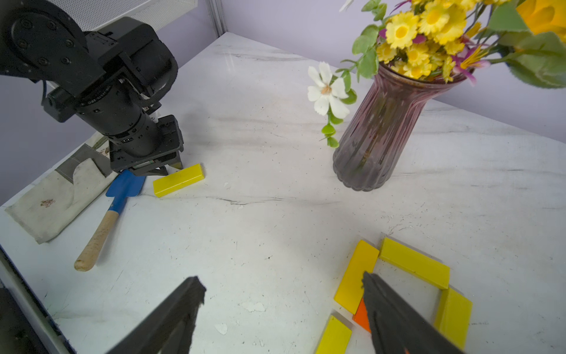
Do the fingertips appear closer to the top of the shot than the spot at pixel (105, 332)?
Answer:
Yes.
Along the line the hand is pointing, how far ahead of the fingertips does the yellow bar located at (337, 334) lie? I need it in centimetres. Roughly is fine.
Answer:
~8 cm.
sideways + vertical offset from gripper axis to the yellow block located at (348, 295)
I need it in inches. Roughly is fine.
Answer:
4 in right; 7 in down.
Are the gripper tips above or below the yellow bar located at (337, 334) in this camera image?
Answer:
Above.
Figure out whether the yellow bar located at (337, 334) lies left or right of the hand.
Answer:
Right.
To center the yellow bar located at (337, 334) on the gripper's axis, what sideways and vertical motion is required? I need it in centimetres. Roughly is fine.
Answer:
7 cm right; 20 cm down.
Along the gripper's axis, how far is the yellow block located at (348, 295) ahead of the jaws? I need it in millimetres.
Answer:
~112 mm.
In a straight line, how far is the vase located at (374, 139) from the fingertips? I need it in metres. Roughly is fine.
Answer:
~0.25 m.
